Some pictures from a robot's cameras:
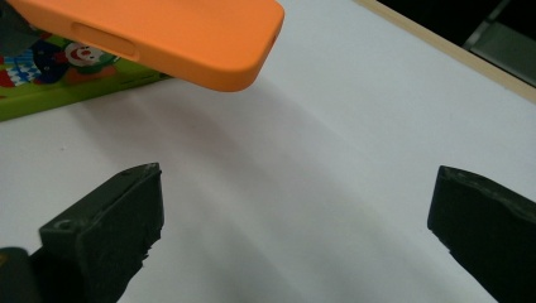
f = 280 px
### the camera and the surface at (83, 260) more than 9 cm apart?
nope

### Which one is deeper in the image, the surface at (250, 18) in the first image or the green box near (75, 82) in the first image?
the green box near (75, 82) in the first image

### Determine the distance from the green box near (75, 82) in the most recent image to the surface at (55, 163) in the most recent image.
5.8 cm

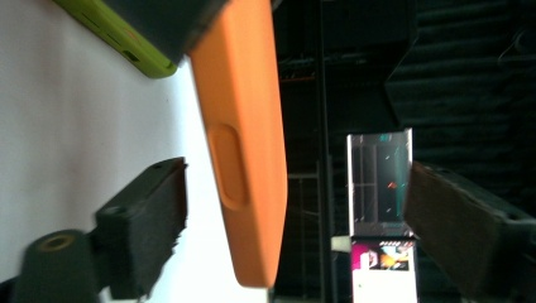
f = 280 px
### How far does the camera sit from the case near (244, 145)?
7.0 cm

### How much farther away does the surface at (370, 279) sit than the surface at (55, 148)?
125.4 cm

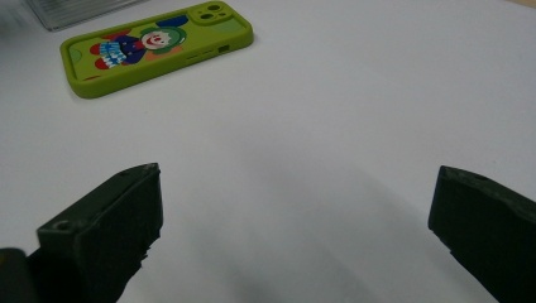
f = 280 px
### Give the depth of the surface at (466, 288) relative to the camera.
12.0 cm

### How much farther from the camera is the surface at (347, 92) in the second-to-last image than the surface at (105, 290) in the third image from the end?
142.9 cm

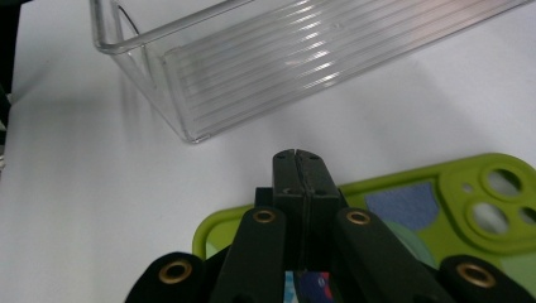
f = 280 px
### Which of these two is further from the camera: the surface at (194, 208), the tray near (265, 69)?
the tray near (265, 69)

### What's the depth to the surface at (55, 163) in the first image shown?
15.7 cm

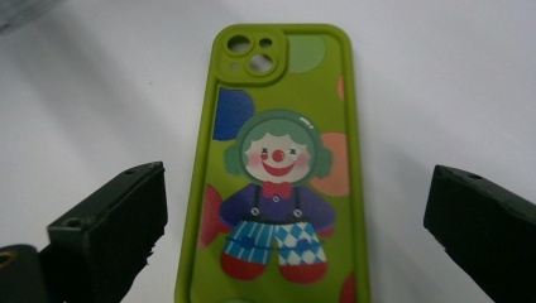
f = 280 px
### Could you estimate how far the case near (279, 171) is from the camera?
12.2 cm

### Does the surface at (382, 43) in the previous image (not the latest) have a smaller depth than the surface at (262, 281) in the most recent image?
nope

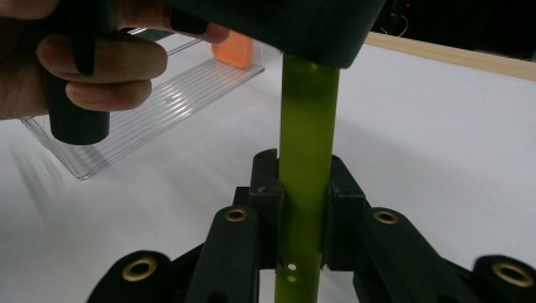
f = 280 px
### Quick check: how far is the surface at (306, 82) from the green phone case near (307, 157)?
2.0 cm

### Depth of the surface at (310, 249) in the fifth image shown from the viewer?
10.9 cm

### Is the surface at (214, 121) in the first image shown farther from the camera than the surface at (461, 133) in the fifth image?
yep

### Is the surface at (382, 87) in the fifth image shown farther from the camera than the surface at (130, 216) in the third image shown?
yep

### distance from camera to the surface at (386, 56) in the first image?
29.5 cm

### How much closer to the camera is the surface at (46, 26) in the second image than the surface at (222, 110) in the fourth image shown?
6.0 cm

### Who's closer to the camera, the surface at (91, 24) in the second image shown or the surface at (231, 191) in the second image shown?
the surface at (231, 191) in the second image shown

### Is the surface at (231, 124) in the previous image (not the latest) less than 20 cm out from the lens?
yep

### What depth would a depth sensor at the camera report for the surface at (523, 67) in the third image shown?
21.7 cm

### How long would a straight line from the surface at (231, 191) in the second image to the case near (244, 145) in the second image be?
1.4 cm

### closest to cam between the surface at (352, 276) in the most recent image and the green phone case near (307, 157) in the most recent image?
the green phone case near (307, 157) in the most recent image

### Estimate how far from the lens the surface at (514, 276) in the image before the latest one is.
6.2 cm

